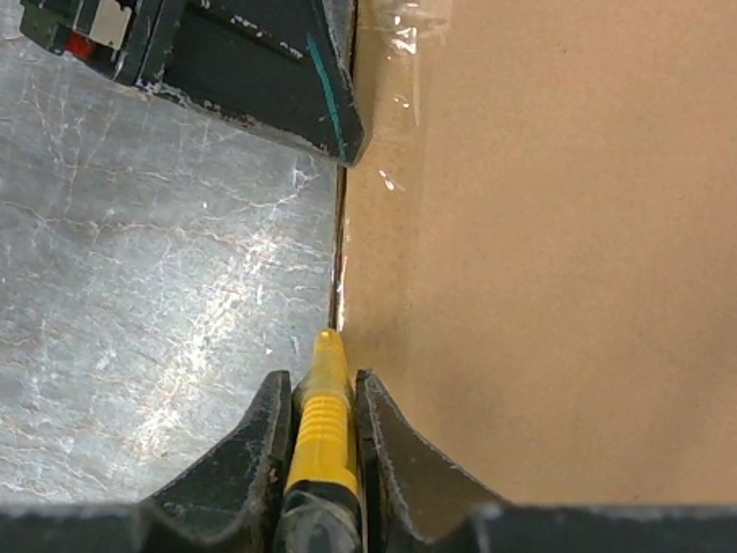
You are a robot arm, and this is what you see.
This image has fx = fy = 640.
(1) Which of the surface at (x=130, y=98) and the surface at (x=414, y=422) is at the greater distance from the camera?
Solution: the surface at (x=130, y=98)
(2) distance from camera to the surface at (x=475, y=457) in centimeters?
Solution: approx. 20.1 cm
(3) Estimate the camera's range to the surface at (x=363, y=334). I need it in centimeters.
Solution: approx. 20.8 cm
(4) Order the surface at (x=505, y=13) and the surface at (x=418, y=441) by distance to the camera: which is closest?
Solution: the surface at (x=418, y=441)
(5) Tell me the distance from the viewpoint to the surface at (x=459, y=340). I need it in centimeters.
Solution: approx. 20.5 cm
